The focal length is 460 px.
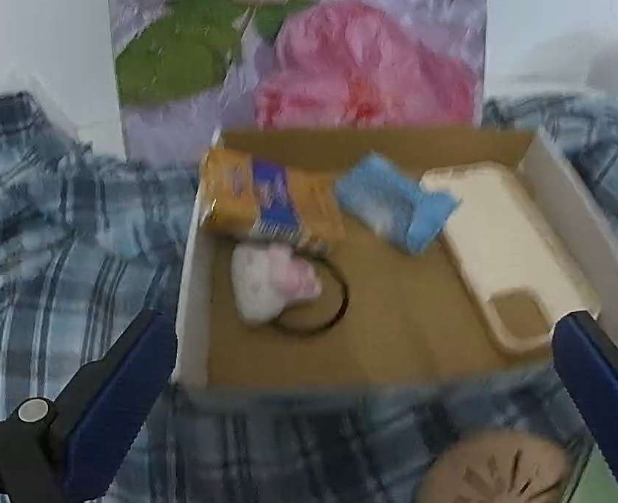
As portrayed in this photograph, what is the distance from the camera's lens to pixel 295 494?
0.190 meters

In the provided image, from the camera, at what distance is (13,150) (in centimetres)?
30.1

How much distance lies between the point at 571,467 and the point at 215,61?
0.339m

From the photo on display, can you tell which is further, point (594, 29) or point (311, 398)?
point (594, 29)

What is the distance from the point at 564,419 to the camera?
201 mm

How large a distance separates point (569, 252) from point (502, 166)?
0.297 ft

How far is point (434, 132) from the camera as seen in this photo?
0.303m

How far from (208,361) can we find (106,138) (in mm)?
274

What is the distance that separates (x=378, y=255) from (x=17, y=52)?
0.380 metres

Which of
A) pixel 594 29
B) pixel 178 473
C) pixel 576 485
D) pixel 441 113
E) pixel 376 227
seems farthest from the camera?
pixel 594 29

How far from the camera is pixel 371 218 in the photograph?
285mm

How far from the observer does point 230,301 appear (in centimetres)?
25.7

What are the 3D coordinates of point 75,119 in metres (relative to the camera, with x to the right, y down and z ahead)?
(-0.244, -0.124, 0.409)

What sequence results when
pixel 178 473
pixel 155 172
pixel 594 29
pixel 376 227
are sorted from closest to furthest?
pixel 178 473, pixel 376 227, pixel 155 172, pixel 594 29

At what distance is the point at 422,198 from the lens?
0.258 m

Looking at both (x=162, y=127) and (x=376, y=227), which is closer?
(x=376, y=227)

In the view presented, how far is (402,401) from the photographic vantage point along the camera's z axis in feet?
0.678

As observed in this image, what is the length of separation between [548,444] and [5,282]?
32.5cm

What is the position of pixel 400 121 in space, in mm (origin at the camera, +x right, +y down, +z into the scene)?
(72, -103, 346)

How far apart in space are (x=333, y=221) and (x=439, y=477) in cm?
15.6

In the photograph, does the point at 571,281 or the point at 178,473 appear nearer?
the point at 178,473

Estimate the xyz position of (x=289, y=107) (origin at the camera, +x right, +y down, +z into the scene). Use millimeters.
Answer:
(-16, -109, 333)

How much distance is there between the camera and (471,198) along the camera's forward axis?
0.304 metres
